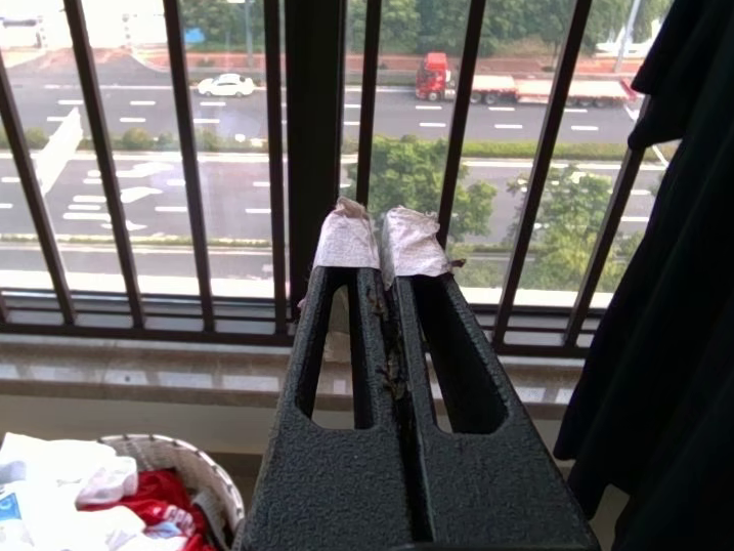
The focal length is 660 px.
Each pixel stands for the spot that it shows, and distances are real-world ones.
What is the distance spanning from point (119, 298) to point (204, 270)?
0.20 metres

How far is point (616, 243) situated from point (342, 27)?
0.56 meters

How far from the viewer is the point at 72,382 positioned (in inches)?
44.45

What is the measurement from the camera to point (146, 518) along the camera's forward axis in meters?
0.86

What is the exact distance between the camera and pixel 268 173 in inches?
39.87

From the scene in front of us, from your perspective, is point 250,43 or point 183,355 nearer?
point 250,43

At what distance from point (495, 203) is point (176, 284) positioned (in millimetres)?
567

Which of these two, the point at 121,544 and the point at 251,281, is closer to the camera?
the point at 121,544

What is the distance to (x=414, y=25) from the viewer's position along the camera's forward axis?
836 millimetres

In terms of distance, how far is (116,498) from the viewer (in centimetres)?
87.7

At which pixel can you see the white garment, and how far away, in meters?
(32, 527), 0.751 meters

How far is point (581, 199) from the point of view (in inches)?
40.55

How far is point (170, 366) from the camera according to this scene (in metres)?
1.17

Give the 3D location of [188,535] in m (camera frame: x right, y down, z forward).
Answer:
(-0.235, 0.338, 0.858)

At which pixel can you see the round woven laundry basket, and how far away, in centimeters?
(209,485), 92.6 centimeters

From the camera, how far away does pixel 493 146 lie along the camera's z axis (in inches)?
37.96

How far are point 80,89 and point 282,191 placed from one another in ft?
1.05

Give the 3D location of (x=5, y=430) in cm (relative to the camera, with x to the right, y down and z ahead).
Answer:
(-69.0, 29.6, 122.0)
